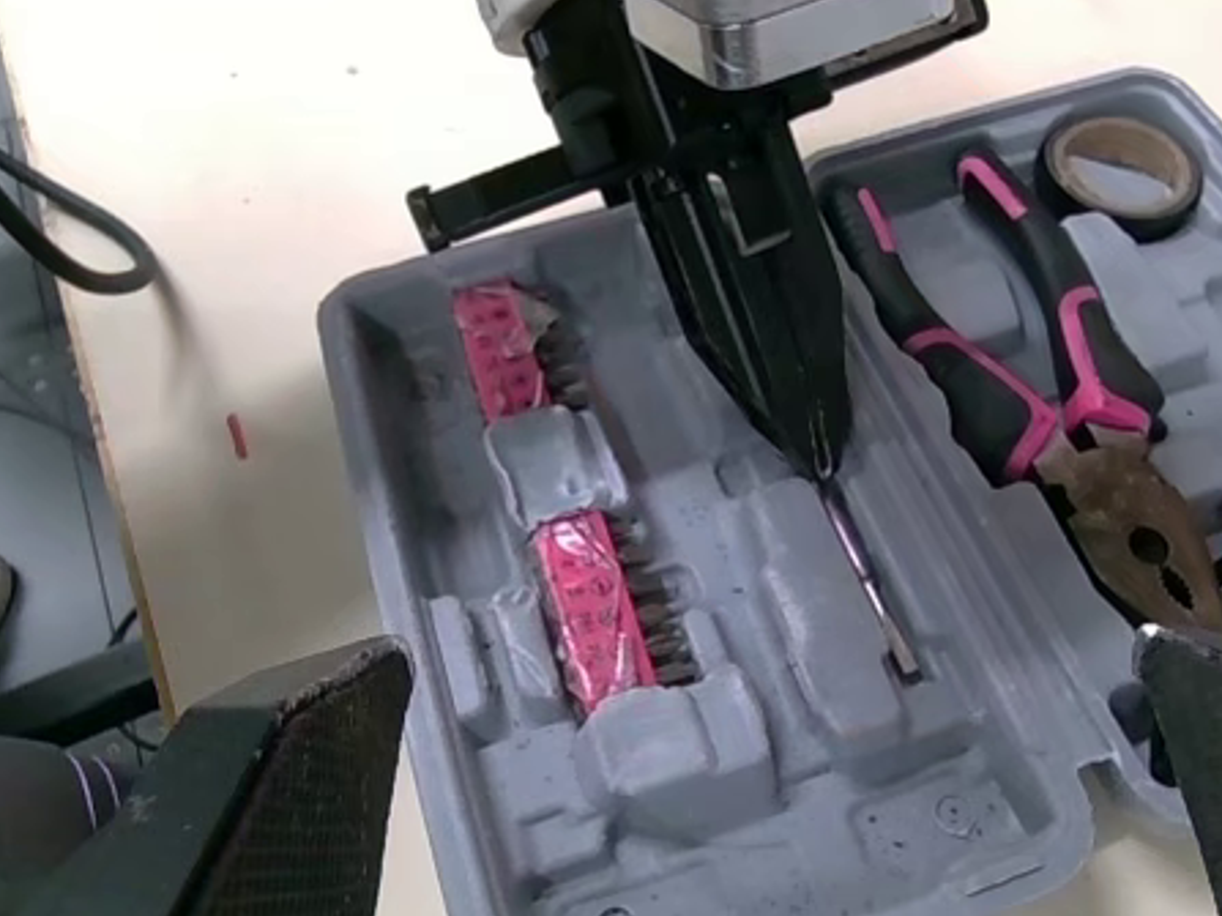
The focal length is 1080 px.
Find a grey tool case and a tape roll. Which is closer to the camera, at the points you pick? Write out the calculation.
Grey tool case: pixel (712, 849), depth ≈ 21.3 cm
Tape roll: pixel (1111, 165), depth ≈ 30.0 cm
Depths: 21.3 < 30.0
Closer to the camera: grey tool case
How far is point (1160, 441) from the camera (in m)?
0.25
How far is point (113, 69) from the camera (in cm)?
37.5
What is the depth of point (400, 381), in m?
0.28
